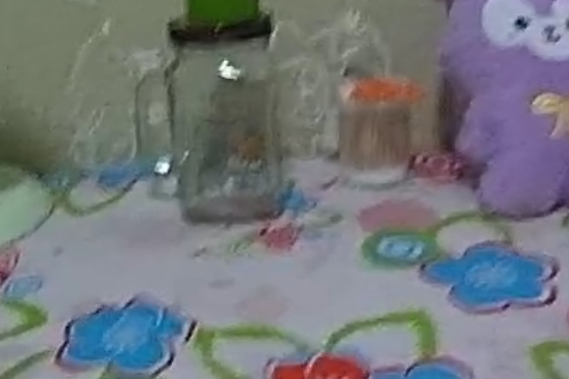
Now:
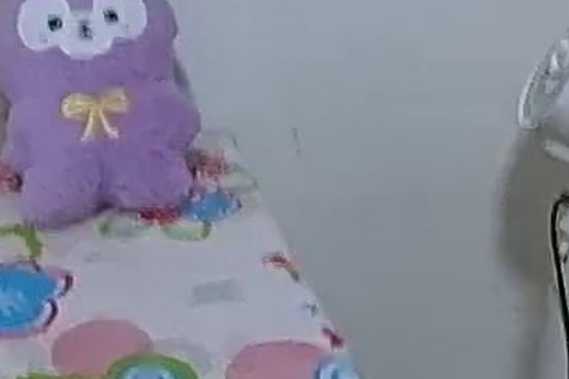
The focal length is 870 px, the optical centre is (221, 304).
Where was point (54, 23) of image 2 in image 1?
[520, 23]
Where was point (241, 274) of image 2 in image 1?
out of view
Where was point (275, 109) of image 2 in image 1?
out of view
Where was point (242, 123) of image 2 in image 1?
out of view
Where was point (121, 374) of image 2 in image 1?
out of view
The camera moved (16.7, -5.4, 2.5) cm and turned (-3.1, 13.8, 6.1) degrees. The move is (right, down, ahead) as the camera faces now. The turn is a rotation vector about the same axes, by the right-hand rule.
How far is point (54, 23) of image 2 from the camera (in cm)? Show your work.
Match in image 1: (520, 23)
Lens distortion: too large to triangulate
Depth by eye ~ 58.3 cm
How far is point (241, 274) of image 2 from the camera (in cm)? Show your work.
Match in image 1: out of view, so can't triangulate
Depth by eye ~ 52.4 cm
